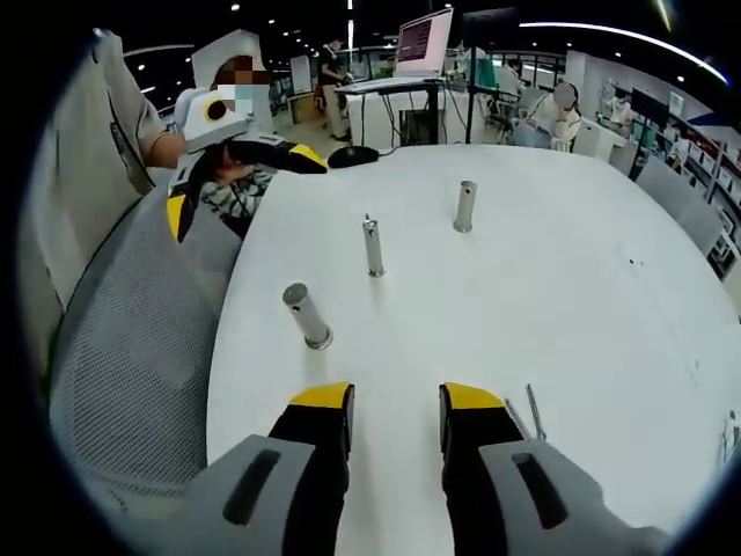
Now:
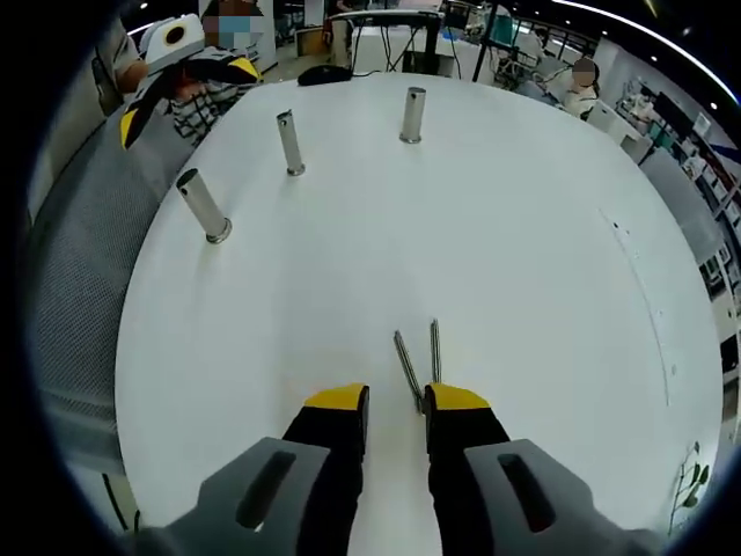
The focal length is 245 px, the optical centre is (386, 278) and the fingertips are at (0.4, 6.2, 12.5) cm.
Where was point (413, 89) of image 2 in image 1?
[465, 183]
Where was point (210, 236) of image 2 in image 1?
[312, 343]
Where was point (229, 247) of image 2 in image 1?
[334, 352]
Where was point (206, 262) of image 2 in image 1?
[314, 368]
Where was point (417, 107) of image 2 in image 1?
[470, 200]
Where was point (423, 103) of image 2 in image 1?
[474, 195]
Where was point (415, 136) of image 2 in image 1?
[467, 225]
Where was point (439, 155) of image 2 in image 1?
[491, 240]
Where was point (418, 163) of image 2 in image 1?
[475, 250]
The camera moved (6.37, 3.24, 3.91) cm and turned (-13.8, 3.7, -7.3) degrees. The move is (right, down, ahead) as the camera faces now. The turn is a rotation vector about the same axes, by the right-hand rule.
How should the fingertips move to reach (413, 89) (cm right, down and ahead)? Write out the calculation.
In image 1: (465, 183)
Lens distortion: too large to triangulate
Depth ≈ 19.0 cm
Right of the camera ≈ 2.7 cm
Down from the camera ≈ -18.9 cm
From the fingertips = (right, down, depth) - fingertips = (2.7, -18.9, 19.0) - (0.4, 6.2, 12.5) = (2.3, -25.1, 6.5) cm
Between the fingers? no
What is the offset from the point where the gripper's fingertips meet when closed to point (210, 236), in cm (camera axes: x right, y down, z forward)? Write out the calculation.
In image 1: (312, 343)
Lens distortion: too large to triangulate
Depth ≈ 16.0 cm
Right of the camera ≈ -14.4 cm
Down from the camera ≈ -3.4 cm
From the fingertips = (right, down, depth) - fingertips = (-14.4, -3.4, 16.0) - (0.4, 6.2, 12.5) = (-14.8, -9.6, 3.5) cm
Between the fingers? no
